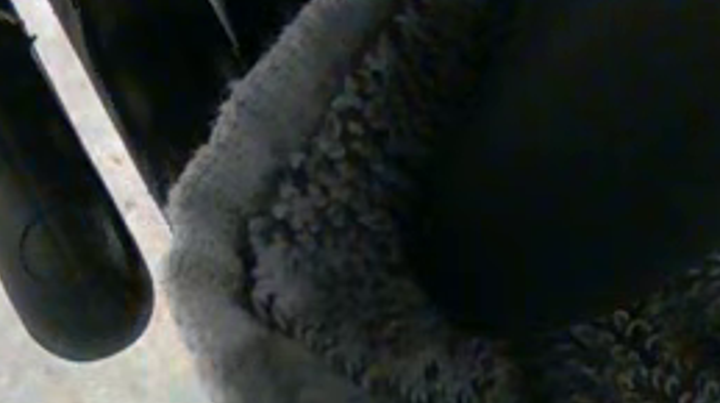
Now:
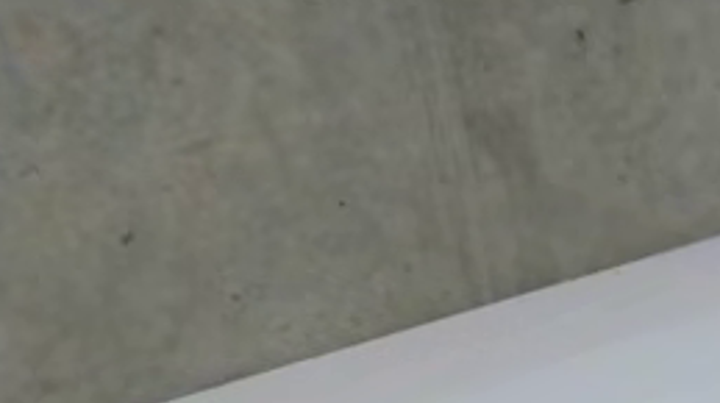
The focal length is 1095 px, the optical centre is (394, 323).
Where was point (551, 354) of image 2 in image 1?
out of view
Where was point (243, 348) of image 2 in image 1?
out of view
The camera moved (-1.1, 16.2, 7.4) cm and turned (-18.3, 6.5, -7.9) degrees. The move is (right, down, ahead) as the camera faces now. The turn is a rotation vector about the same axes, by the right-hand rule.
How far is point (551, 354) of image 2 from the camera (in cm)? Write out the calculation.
Same point in image 1: out of view, so can't triangulate
Depth by eye ≈ 59.5 cm
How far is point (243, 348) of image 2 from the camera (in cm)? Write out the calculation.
Same point in image 1: out of view, so can't triangulate
Depth by eye ≈ 66.9 cm
